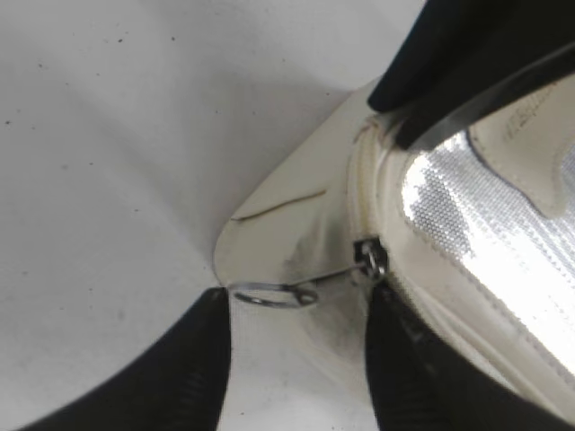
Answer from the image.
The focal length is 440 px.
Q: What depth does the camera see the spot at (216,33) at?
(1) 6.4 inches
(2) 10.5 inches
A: 2
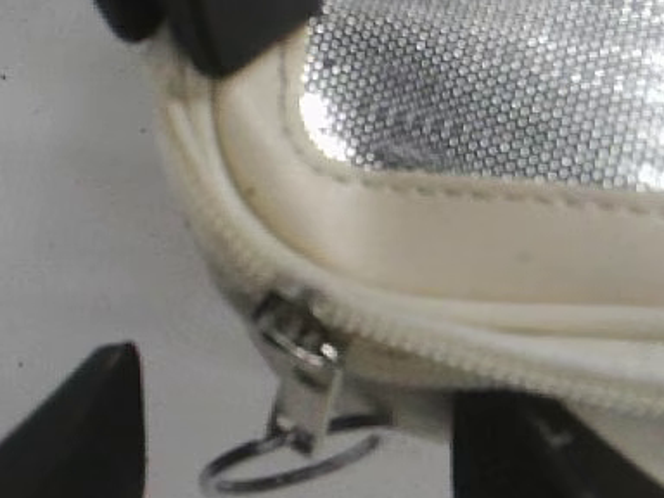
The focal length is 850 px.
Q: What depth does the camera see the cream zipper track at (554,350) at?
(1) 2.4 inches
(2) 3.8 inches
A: 2
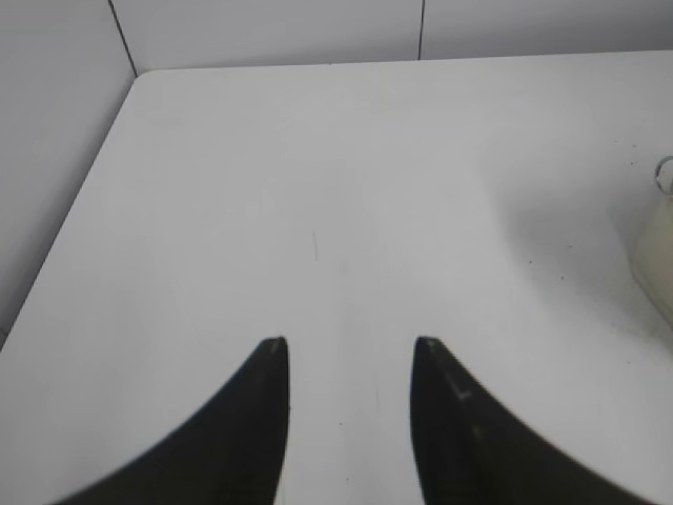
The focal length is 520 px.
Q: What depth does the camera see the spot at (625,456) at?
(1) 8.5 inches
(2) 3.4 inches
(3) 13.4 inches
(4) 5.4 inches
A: 3
